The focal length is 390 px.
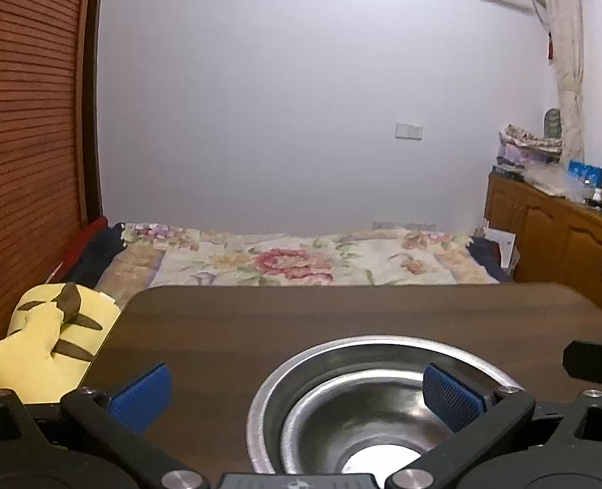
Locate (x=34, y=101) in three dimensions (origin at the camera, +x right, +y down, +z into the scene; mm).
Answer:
(-720, -408, 835)

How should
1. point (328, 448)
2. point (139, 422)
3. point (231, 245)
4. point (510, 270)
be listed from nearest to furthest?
point (139, 422)
point (328, 448)
point (231, 245)
point (510, 270)

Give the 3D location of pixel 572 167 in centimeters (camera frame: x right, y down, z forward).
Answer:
(153.3, -46.8, 180.1)

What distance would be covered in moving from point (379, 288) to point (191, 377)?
0.29 meters

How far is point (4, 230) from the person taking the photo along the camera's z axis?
757 mm

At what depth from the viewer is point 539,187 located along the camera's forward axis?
71.00 inches

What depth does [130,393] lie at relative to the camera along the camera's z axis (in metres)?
0.11

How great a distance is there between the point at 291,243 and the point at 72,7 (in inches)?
46.70

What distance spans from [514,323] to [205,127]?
2.02m

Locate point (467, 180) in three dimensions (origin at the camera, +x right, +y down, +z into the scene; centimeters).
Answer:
(106.1, -42.7, 233.0)

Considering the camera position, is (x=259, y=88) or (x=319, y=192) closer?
(x=259, y=88)

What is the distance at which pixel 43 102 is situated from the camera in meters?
0.88

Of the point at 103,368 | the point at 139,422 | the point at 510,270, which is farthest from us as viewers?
the point at 510,270

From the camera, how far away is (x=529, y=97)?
7.074 ft

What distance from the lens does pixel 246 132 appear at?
2.15 m

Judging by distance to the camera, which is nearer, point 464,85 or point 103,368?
point 103,368

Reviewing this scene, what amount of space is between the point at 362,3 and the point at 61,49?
5.529 ft

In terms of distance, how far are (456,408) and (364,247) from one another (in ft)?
4.55

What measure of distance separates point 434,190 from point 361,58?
36.26 inches

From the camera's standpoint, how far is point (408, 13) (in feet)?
6.47

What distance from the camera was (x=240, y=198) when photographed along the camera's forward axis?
2272 millimetres

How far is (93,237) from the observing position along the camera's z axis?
1189 millimetres

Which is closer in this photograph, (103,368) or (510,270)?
(103,368)
